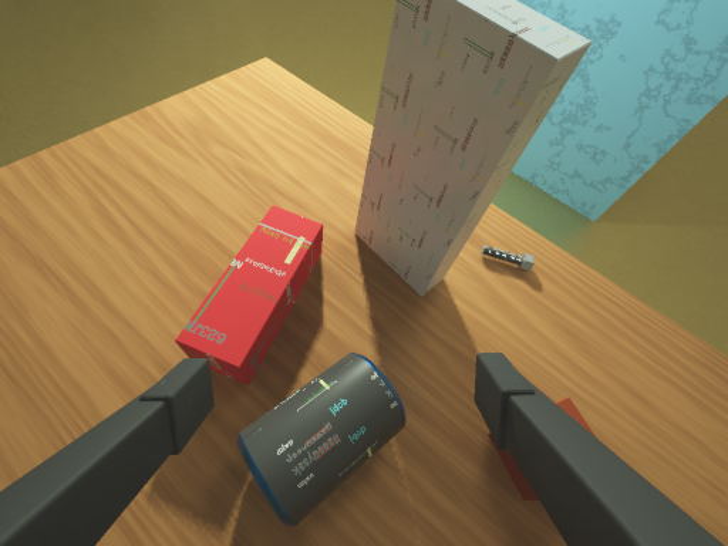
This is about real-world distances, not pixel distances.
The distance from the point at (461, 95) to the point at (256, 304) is 22.3 cm.
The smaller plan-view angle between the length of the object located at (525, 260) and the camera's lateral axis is 16 degrees.
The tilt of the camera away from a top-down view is 33 degrees.
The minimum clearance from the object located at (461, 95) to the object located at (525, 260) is 5.9 cm.
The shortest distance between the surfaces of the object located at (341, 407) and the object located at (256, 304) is 3.8 cm.
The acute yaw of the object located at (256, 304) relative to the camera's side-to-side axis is 69 degrees.
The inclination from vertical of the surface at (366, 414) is 70 degrees.
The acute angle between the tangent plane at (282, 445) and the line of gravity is 80 degrees.
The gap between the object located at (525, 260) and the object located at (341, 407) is 21.1 cm.
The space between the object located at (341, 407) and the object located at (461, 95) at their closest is 11.4 cm.
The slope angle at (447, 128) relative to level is 90 degrees.
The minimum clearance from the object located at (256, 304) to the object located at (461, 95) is 5.1 cm.
